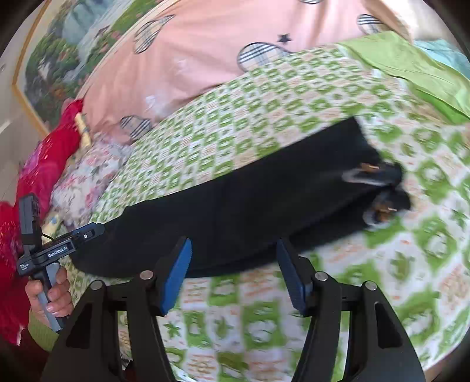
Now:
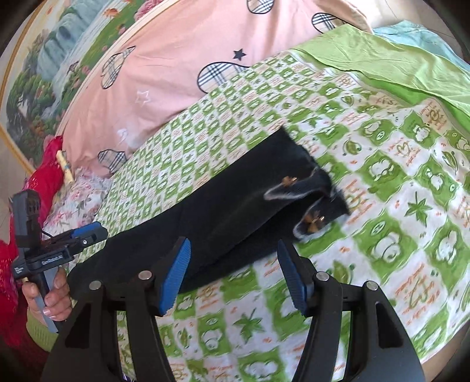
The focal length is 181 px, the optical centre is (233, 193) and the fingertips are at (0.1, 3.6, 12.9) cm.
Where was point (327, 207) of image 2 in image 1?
[395, 200]
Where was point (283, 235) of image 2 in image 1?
[353, 222]
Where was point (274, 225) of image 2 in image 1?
[345, 210]
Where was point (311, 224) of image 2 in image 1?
[382, 213]
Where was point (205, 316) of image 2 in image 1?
[252, 304]
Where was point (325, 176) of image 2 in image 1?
[398, 170]
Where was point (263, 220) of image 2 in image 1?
[338, 203]
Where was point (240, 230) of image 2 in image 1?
[307, 212]
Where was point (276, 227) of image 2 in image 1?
[346, 212]
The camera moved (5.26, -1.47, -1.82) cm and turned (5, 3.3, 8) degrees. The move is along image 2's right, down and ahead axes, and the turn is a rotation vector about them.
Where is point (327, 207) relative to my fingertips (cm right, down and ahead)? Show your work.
Match in image 1: (395, 200)
Lens distortion: too large to triangulate
Depth ≈ 13.1 cm
Right of the camera ≈ 7.5 cm
Down from the camera ≈ 1.1 cm
From the fingertips = (right, down, depth) - fingertips = (7.5, 1.1, 13.1) - (0.1, 3.6, 12.9) = (7.4, -2.5, 0.2) cm
Between the fingers? no
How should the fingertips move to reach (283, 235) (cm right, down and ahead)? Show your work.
Match in image 1: (353, 222)
Lens distortion: too large to triangulate
Depth ≈ 14.9 cm
Right of the camera ≈ 4.4 cm
Down from the camera ≈ 3.6 cm
From the fingertips = (right, down, depth) - fingertips = (4.4, 3.6, 14.9) - (0.1, 3.6, 12.9) = (4.3, 0.0, 2.0) cm
Between the fingers? no
